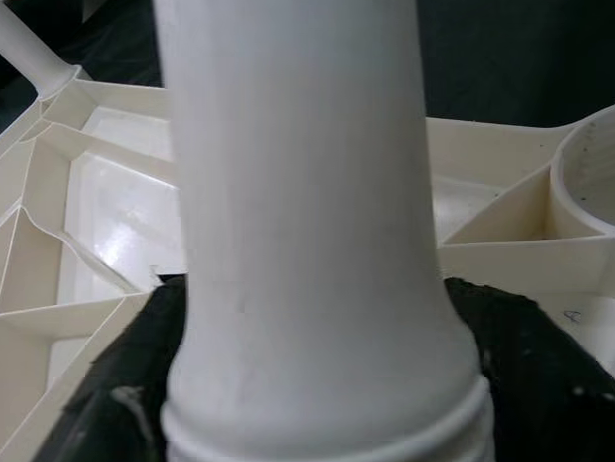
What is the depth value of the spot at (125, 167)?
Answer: 306 millimeters, roughly.
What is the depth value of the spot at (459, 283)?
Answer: 92 millimeters, roughly.
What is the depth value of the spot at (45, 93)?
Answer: 404 millimeters, roughly.
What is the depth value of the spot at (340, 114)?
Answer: 52 millimeters, roughly.
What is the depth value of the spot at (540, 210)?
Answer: 132 millimeters, roughly.
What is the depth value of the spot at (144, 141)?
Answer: 312 millimeters, roughly.
